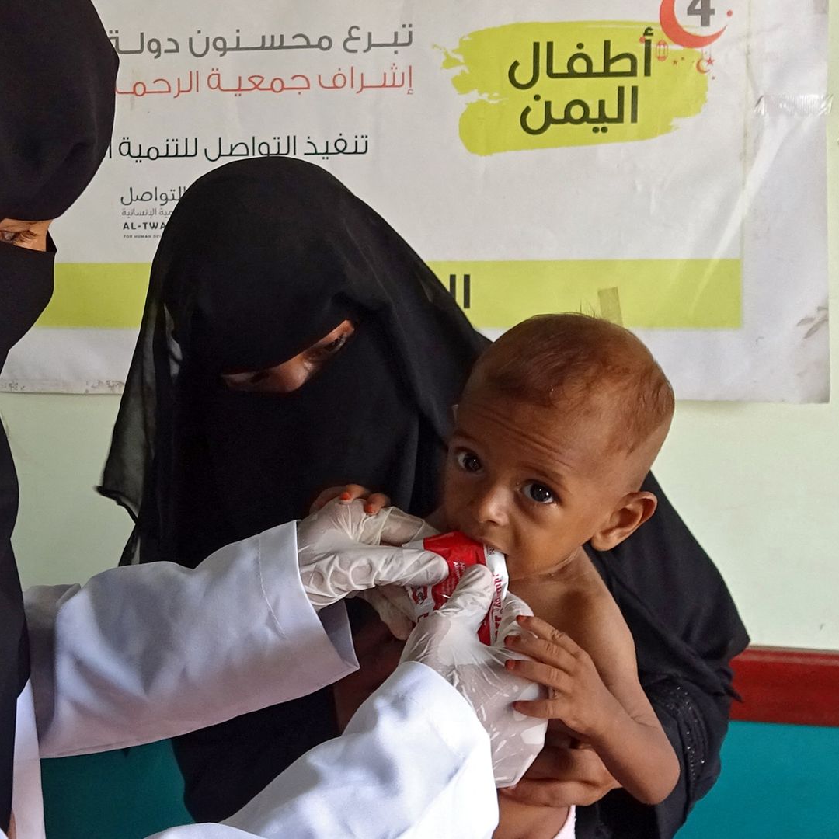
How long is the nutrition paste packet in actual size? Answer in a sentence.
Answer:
My estimate is 14.6 cm.
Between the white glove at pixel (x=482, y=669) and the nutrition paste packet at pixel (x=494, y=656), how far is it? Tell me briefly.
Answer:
Close to 1.7 cm.
